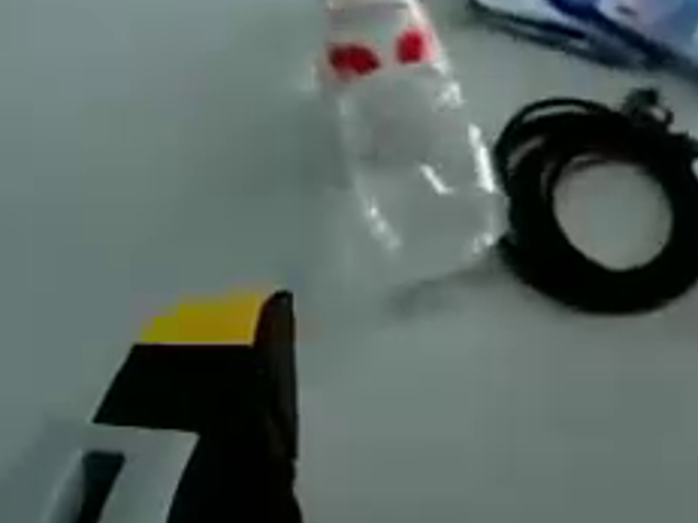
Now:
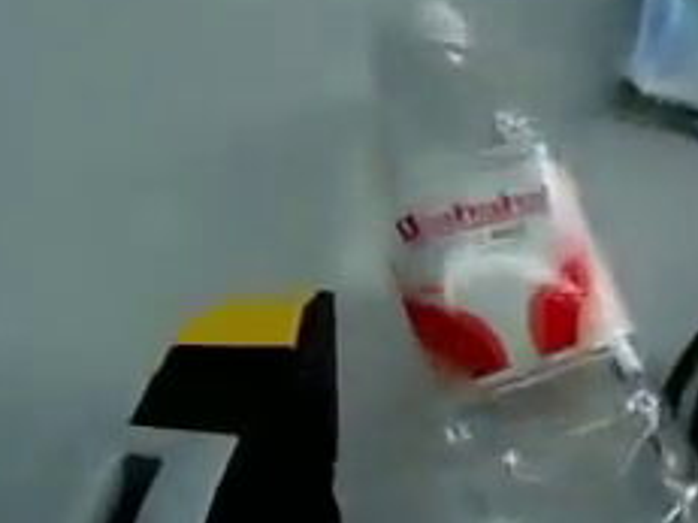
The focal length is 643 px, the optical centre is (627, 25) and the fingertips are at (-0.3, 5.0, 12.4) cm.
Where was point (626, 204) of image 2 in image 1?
[469, 64]
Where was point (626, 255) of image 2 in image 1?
[466, 78]
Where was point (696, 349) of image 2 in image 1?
[512, 136]
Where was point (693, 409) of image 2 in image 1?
[510, 172]
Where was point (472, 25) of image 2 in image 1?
out of view
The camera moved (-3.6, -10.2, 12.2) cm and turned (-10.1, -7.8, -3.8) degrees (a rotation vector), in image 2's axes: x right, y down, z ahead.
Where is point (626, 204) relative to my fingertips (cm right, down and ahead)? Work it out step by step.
Same point in image 1: (469, 64)
Lens distortion: small
Without the rotation = (469, 64) rotated by (10.1, 7.8, 3.8) degrees = (560, -57)
Shift in y = -57 - 204 = -261 px
Pixels from centre = -57 - 25 = -82 px
Depth = (focal length · move down - pixels from centre · move ahead) / shift = (643 · (-10.2) - (-82) · 12.2) / (-261) = (-6558.6 - (-1000.4)) / (-261) = -5558.2 / (-261) = 21.3 cm
Right of the camera ≈ 0.0 cm
Down from the camera ≈ 6.1 cm
Offset = (right, down, depth) - fingertips = (0.0, 6.1, 21.3) - (-0.3, 5.0, 12.4) = (0.3, 1.1, 8.9) cm
Between the fingers? no
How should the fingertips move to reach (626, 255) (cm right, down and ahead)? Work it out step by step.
Same point in image 1: (466, 78)
Lens distortion: small
Without the rotation = (466, 78) rotated by (10.1, 7.8, 3.8) degrees = (557, -43)
Shift in y = -43 - 255 = -298 px
Pixels from centre = -43 - 25 = -68 px
Depth = (focal length · move down - pixels from centre · move ahead) / shift = (643 · (-10.2) - (-68) · 12.2) / (-298) = (-6558.6 - (-829.6)) / (-298) = -5729 / (-298) = 19.2 cm
Right of the camera ≈ 0.0 cm
Down from the camera ≈ 7.2 cm
Offset = (right, down, depth) - fingertips = (0.0, 7.2, 19.2) - (-0.3, 5.0, 12.4) = (0.3, 2.2, 6.8) cm
Between the fingers? no
